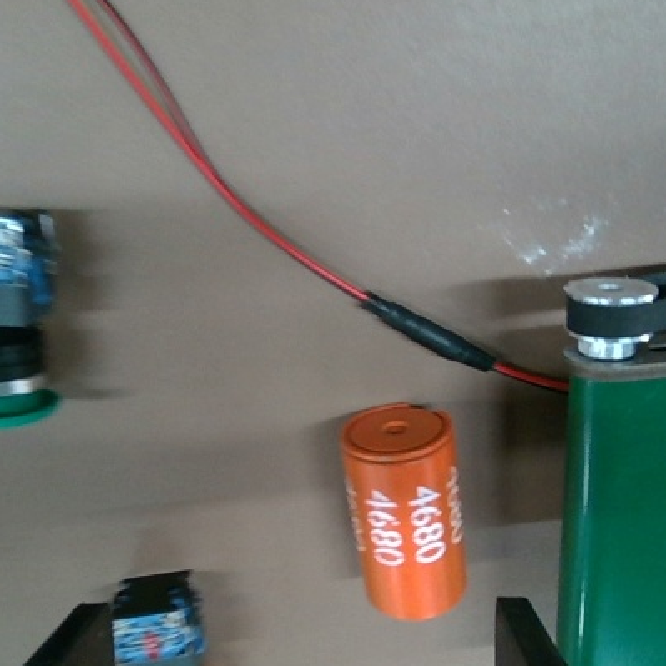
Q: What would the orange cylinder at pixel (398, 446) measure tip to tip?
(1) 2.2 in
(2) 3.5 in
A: (2) 3.5 in
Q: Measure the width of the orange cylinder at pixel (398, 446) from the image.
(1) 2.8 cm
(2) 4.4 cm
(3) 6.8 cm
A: (2) 4.4 cm
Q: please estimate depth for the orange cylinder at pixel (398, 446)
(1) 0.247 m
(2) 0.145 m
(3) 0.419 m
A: (1) 0.247 m
